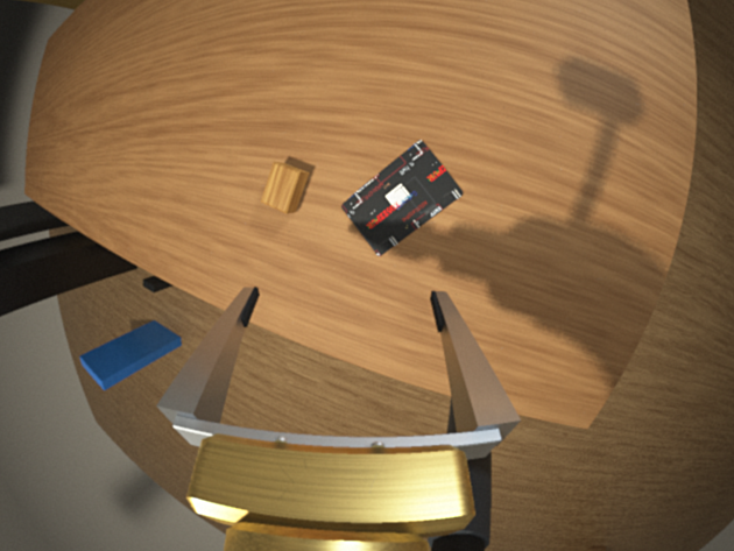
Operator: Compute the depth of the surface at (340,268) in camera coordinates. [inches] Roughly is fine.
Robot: 10
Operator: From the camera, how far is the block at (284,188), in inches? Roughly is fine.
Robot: 9
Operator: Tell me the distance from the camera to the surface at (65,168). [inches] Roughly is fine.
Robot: 16
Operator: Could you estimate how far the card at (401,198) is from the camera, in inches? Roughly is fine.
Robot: 9
